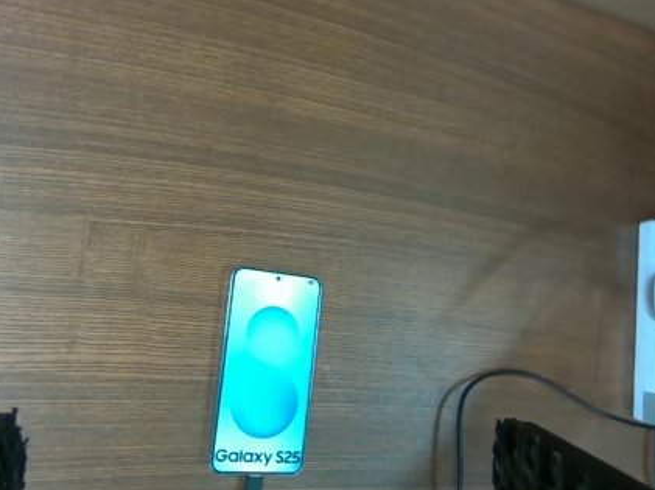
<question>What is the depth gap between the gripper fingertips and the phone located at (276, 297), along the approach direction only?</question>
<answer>0.253 m</answer>
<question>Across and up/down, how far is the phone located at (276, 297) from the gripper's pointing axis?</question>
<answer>0.006 m to the right / 0.113 m down</answer>
